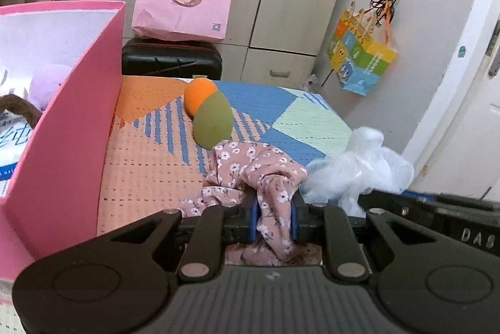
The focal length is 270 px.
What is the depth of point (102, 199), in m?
0.171
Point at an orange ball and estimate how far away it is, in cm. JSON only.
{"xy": [198, 96], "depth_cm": 28.0}
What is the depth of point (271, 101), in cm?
38.2
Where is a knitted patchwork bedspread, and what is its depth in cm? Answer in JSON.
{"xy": [154, 167], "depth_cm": 21.7}
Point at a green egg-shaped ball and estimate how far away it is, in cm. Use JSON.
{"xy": [213, 120], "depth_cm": 25.1}
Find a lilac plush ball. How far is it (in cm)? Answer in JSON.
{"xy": [48, 85], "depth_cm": 20.6}
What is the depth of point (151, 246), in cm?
6.7
